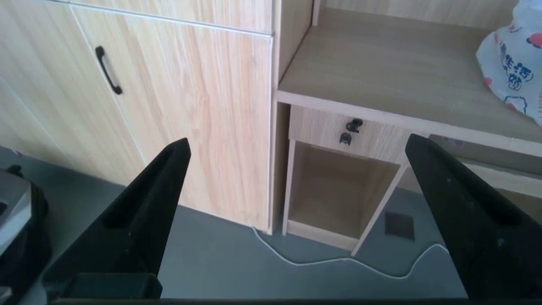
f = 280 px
1. Give me the range from the camera to the cabinet doors at (195, 101). I need it in inches. Format: JSON
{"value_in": 25.5}
2. The surface at (435, 102) is how far from the camera in inches? Format: JSON
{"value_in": 21.8}
3. Could you estimate how far the surface at (129, 152) is from the camera in inches? Format: JSON
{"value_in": 35.7}
4. how far behind the surface at (96, 116), depth-wise, is the surface at (47, 262) in inches? Format: JSON
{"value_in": 6.9}
